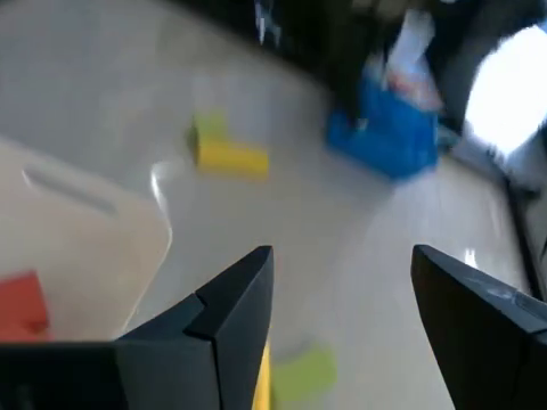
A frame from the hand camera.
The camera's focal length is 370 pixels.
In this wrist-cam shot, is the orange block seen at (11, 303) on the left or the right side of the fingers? Left
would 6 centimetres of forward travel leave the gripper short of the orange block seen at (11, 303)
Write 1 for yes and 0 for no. 1
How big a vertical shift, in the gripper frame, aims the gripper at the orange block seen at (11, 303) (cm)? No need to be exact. Down 7 centimetres
